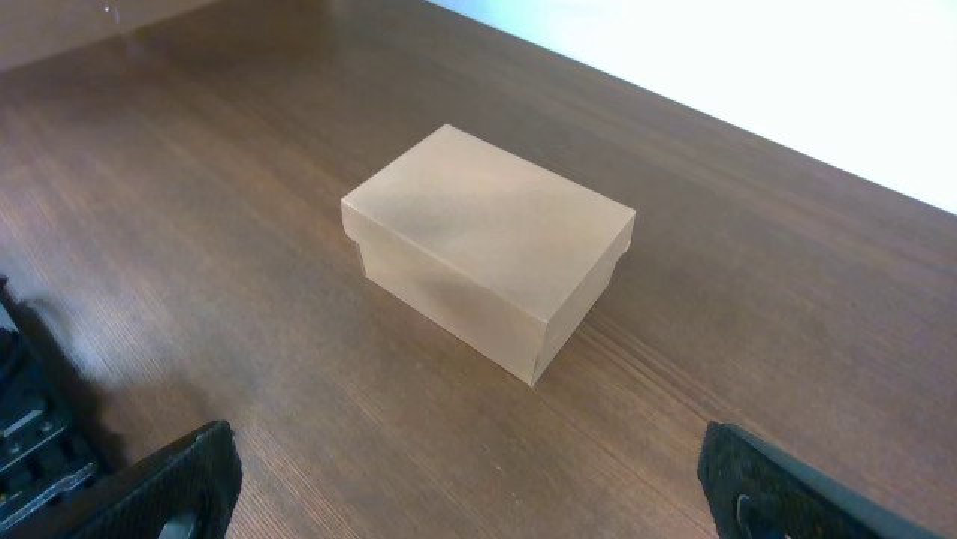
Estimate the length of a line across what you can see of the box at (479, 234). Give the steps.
True size ≈ 16.1 cm
Edge pixels: (426, 315), (528, 162)
Apparent size = √((528 − 426)² + (315 − 162)²) = 184 px
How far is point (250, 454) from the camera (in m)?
0.36
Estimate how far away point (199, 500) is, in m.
0.08
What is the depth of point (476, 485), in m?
0.35
